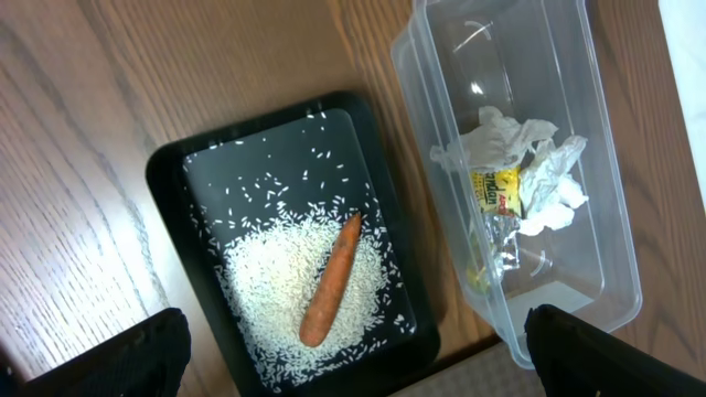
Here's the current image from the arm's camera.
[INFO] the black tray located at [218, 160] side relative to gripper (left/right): left
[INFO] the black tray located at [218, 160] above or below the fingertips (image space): above
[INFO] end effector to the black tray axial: 231 millimetres
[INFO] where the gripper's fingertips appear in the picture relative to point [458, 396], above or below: above
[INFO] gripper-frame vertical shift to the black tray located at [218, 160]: 38 millimetres down
